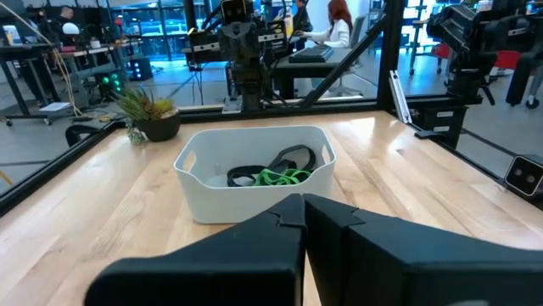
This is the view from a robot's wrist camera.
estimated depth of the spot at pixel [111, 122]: 69 centimetres
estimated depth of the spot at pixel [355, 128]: 63 centimetres
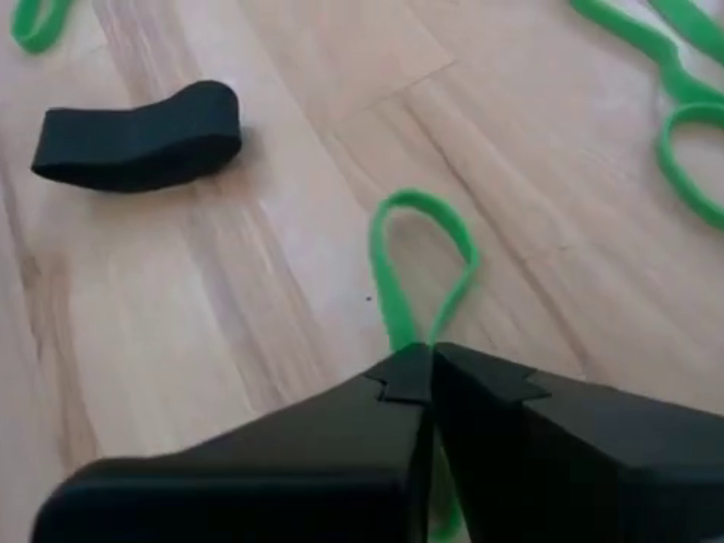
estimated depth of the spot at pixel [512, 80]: 11 centimetres
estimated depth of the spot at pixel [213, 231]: 11 centimetres
